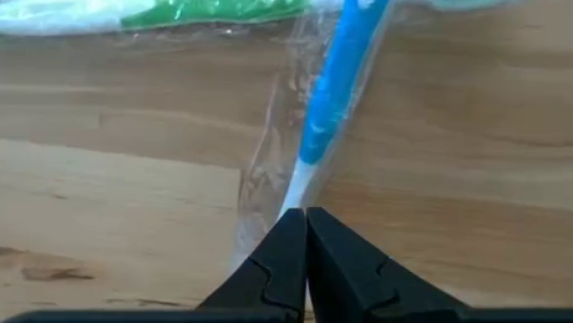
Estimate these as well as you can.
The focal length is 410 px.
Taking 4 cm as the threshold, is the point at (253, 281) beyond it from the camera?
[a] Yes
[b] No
a

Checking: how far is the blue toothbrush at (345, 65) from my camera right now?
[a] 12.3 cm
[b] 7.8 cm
a

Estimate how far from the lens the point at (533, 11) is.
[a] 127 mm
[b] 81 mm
a

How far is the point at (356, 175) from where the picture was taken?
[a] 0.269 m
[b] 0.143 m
b

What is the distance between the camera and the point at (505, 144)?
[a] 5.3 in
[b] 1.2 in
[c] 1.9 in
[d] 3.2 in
a

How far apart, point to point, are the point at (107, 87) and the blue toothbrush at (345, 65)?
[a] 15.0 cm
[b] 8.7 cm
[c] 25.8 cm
b

